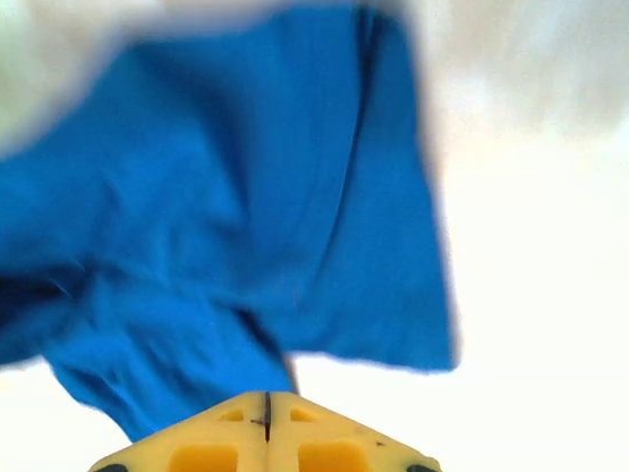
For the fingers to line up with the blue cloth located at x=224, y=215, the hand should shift 0.02 m to the left.
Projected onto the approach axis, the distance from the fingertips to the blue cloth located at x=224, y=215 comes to 0.16 m.
